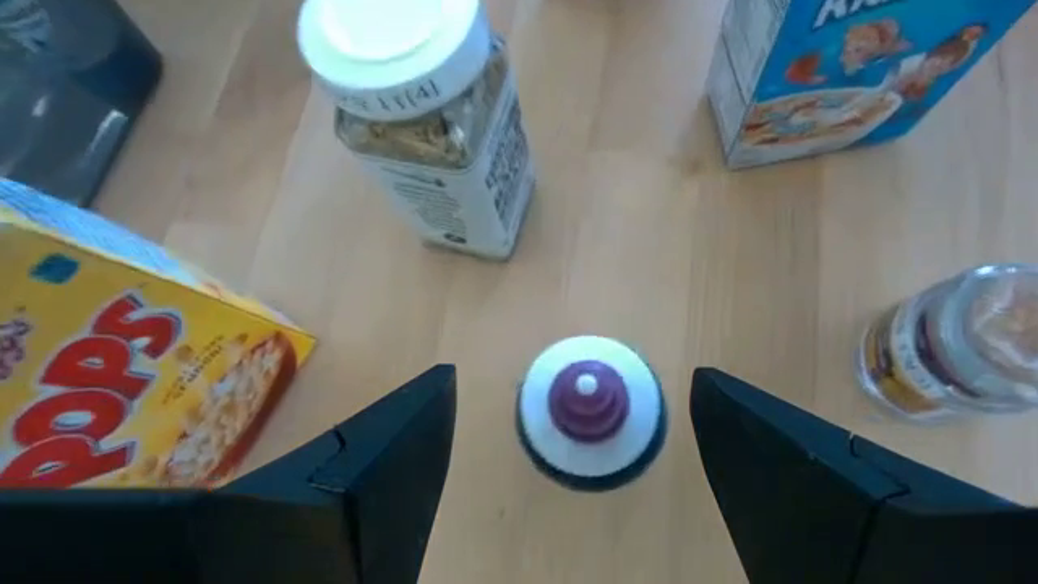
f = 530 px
Please work out how wide the purple-capped bottle near [591, 412] is. Give it in cm. Digits only.
2.9
Who is nearer to the camera, the white-lidded jar near [425, 120] or the purple-capped bottle near [591, 412]?
purple-capped bottle
